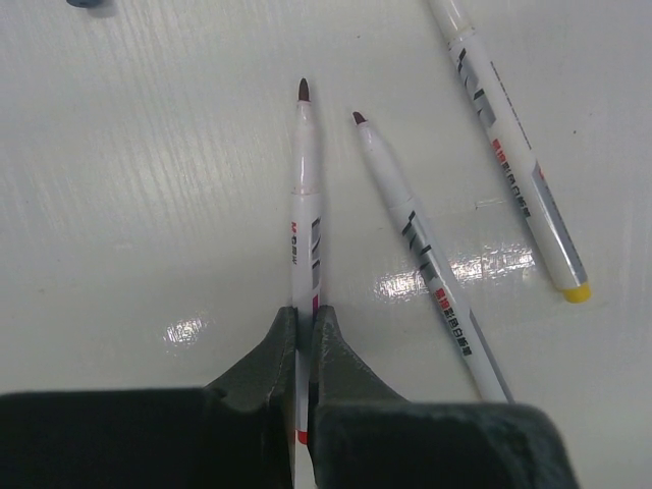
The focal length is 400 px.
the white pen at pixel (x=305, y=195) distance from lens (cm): 12.5
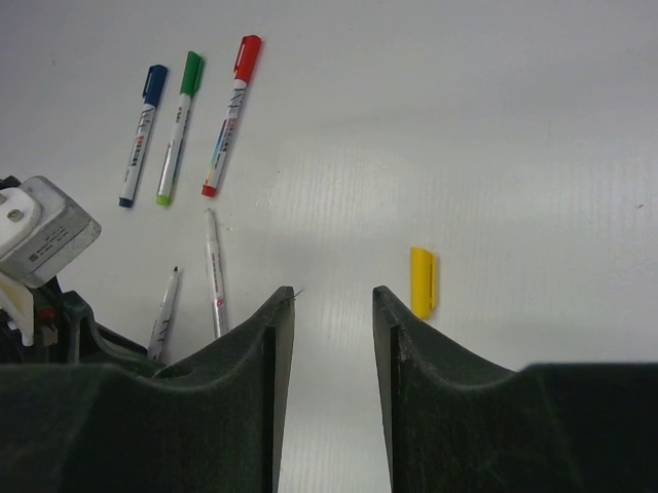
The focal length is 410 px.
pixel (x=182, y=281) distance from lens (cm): 32.1
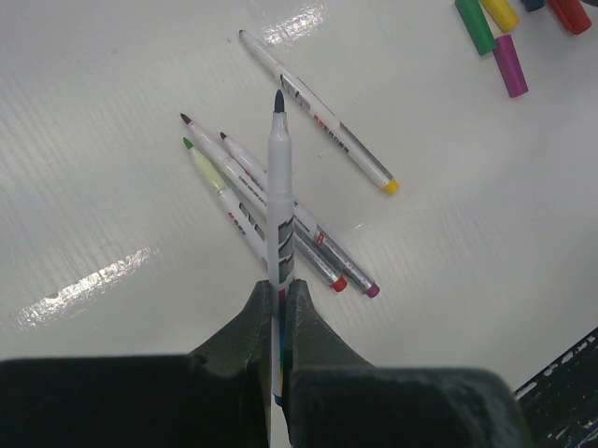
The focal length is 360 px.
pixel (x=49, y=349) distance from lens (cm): 18.3
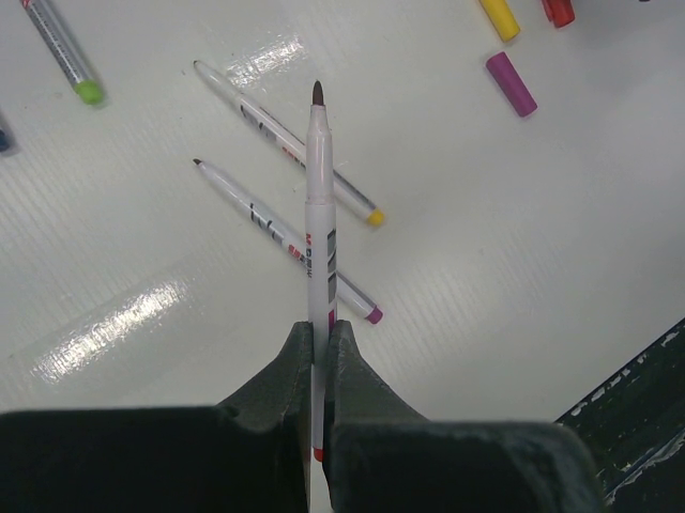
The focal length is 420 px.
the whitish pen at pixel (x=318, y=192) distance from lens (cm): 12.4
